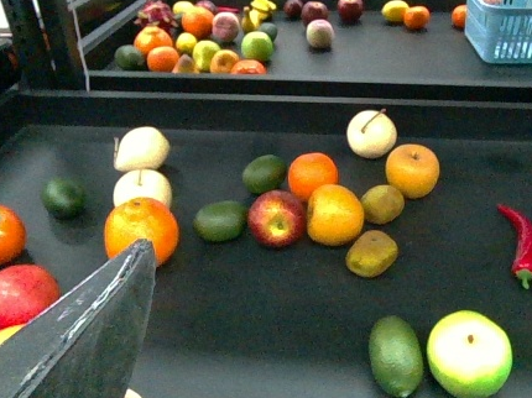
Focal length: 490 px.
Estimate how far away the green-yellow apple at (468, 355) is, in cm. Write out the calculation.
Real span ≈ 8.6 cm
Opposite edges: (440, 384), (498, 326)
Span in pixels = √((498 - 440)² + (384 - 326)²) = 82 px
Distance from the camera = focal length × real span / span in pixels = 490 × 8.6 / 82 = 51.4 cm
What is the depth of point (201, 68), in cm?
133.0
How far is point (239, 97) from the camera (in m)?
1.023
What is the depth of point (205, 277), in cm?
66.8
